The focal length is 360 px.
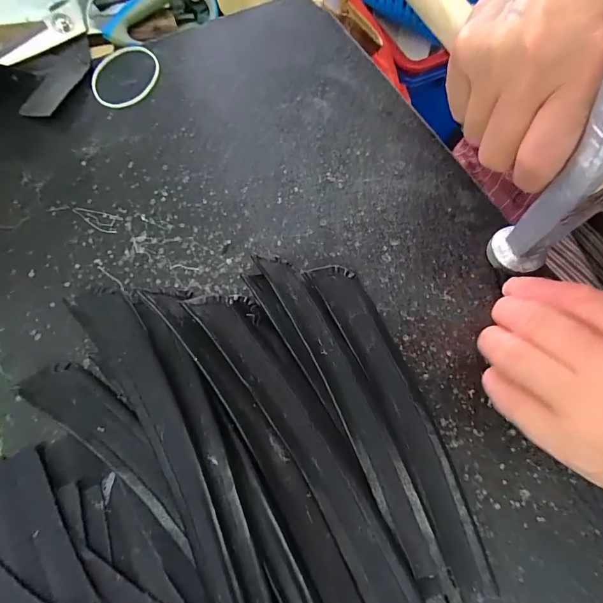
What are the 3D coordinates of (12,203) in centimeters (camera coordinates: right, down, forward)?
(-17.8, -6.1, 22.2)

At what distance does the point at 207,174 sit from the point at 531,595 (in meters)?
0.27

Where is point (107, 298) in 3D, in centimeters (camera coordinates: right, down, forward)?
(-10.0, -0.1, 18.5)

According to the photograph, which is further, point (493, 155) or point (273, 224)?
point (273, 224)

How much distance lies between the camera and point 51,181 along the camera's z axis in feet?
0.75

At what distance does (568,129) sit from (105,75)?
285 mm

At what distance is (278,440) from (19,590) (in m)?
0.12

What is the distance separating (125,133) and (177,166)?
0.05 meters

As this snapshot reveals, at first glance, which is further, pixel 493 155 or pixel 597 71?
pixel 493 155

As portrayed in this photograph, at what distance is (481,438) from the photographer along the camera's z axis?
0.579 ft

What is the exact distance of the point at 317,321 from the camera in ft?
0.63

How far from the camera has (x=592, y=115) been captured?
0.439 feet

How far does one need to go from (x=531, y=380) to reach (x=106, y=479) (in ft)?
0.62

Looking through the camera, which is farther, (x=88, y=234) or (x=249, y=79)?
(x=249, y=79)

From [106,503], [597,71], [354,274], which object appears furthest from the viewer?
[354,274]

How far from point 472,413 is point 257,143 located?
20.7 cm

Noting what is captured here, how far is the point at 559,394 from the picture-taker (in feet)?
0.46

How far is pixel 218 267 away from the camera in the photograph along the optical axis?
20.9 centimetres

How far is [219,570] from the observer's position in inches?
5.62

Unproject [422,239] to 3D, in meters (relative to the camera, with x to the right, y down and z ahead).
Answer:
(0.073, -0.037, 0.216)

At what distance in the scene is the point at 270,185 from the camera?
0.751 feet

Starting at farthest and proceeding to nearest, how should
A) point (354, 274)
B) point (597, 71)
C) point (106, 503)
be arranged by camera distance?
point (354, 274)
point (106, 503)
point (597, 71)

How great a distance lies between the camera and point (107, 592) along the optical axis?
143 mm
